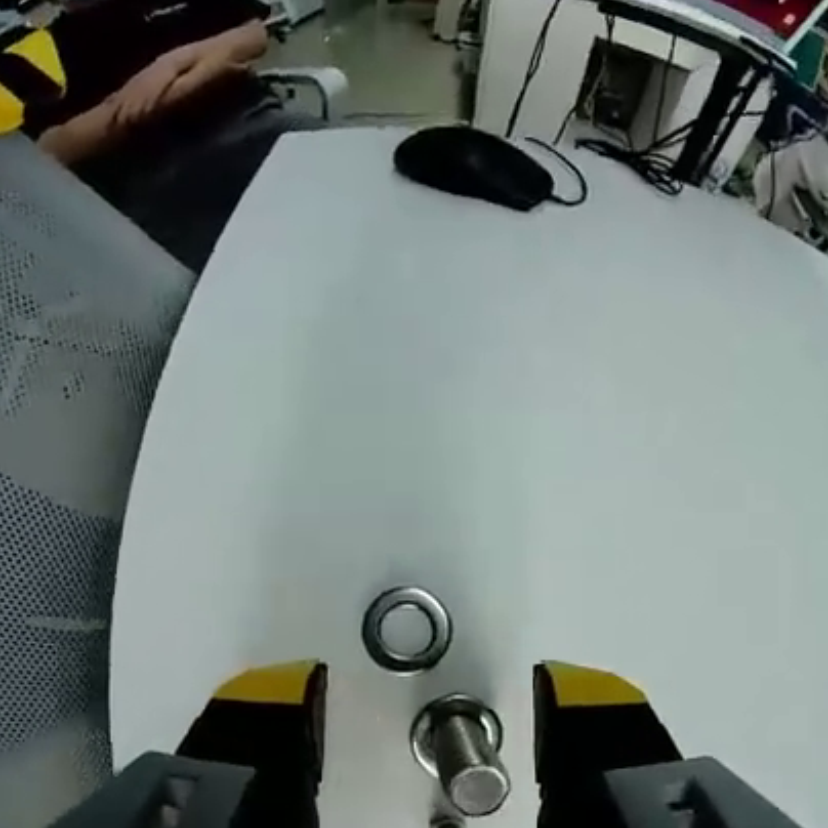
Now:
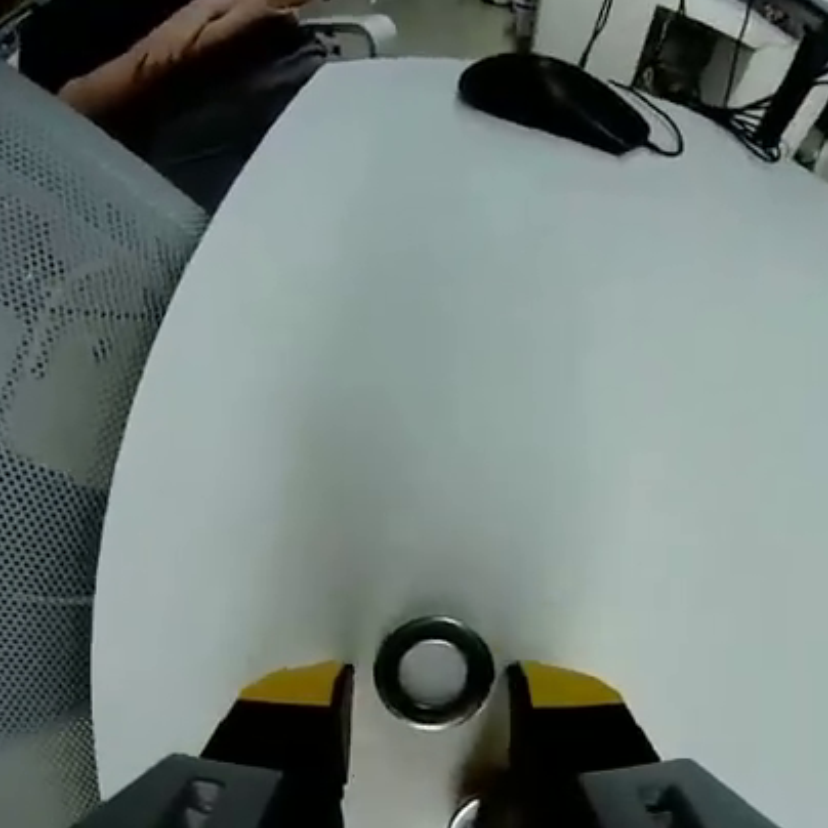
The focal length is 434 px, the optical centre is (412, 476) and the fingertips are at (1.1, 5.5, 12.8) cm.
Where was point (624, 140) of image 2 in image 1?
[529, 197]
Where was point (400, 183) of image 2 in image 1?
[345, 252]
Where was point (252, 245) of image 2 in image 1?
[233, 306]
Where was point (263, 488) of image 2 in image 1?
[257, 504]
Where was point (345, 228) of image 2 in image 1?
[305, 293]
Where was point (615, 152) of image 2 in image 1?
[523, 208]
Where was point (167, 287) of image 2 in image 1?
[162, 339]
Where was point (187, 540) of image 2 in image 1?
[192, 551]
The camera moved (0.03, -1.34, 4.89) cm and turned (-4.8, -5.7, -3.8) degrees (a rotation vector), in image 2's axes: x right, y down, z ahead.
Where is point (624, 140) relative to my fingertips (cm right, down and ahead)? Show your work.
Match in image 1: (529, 197)
Lens distortion: too large to triangulate
Depth by eye ≈ 16.1 cm
Right of the camera ≈ 11.5 cm
Down from the camera ≈ -18.4 cm
Offset = (right, down, depth) - fingertips = (11.5, -18.4, 16.1) - (1.1, 5.5, 12.8) = (10.4, -23.9, 3.3) cm
Would the fingertips close on that exact spot? no
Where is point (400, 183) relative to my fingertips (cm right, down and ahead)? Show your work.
Match in image 1: (345, 252)
Lens distortion: too large to triangulate
Depth by eye ≈ 17.1 cm
Right of the camera ≈ -0.6 cm
Down from the camera ≈ -13.9 cm
Offset = (right, down, depth) - fingertips = (-0.6, -13.9, 17.1) - (1.1, 5.5, 12.8) = (-1.7, -19.4, 4.3) cm
Would the fingertips close on that exact spot? no
